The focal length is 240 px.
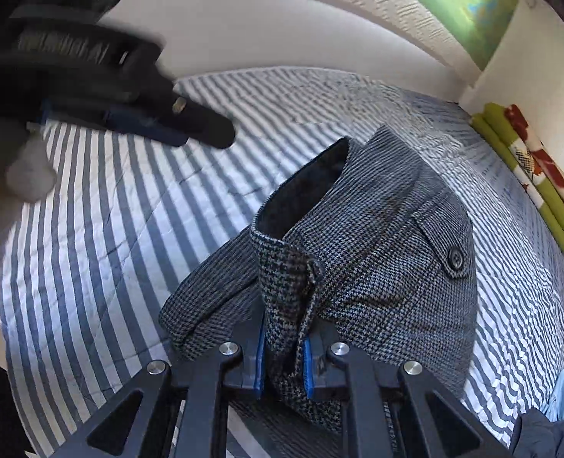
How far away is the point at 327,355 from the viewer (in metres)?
0.076

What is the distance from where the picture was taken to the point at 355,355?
0.074 m

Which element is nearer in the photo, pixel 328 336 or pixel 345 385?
pixel 345 385

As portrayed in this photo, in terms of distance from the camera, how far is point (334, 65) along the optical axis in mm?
590

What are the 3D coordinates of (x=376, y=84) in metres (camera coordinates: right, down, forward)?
(0.301, -0.471, 0.618)

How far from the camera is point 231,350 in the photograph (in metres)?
0.075

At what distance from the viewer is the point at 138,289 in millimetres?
167

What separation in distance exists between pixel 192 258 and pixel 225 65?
0.485 metres

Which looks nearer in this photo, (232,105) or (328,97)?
(232,105)

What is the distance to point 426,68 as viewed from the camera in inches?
27.91

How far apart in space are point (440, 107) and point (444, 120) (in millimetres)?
225

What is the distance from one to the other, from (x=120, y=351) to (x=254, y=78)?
52.4cm

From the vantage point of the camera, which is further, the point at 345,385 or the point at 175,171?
the point at 175,171

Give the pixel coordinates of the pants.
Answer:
(379,252)

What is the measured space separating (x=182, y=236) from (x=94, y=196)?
0.427ft

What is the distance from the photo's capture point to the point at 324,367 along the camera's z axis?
72 mm

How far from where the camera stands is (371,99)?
51.4 centimetres

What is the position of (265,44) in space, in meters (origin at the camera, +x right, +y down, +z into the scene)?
(-0.040, -0.448, 0.443)
